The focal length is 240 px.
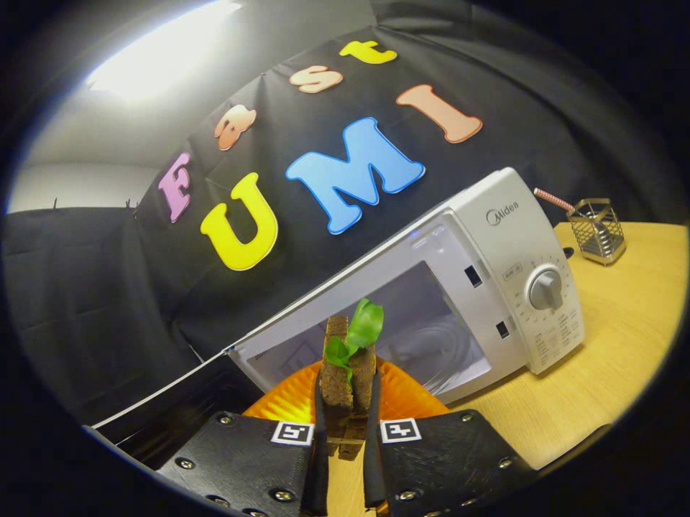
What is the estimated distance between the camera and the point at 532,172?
0.461 m

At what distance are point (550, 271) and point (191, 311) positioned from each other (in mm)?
1046

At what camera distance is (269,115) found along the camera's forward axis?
67.8 cm

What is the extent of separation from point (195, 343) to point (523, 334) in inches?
41.96

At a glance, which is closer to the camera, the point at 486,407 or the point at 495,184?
the point at 495,184

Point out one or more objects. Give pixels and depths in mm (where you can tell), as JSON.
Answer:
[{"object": "round grey dial", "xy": [547, 289], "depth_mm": 139}, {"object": "orange plate", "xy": [290, 398], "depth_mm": 88}, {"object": "wooden table", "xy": [628, 345]}, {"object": "striped straw", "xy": [553, 198]}, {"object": "green lettuce leaf", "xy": [364, 325]}, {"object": "small wire-mesh holder", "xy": [598, 231]}]

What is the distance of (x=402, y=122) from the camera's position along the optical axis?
56.4 centimetres

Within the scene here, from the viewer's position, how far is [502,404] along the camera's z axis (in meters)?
0.162

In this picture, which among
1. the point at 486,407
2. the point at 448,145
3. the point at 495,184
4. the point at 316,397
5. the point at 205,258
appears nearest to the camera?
the point at 316,397

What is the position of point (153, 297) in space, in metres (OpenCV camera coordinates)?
(-0.841, 0.185, 0.766)

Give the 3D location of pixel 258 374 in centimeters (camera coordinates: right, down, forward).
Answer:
(-10.8, 16.3, 24.3)

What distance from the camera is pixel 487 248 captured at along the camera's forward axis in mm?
155

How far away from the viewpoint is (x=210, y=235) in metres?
0.752

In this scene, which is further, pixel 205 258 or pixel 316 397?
pixel 205 258

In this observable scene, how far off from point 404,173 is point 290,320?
1.723 feet

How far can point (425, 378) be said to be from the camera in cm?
24.8

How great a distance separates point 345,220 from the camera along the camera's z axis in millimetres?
625

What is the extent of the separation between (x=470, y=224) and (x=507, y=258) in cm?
4.3
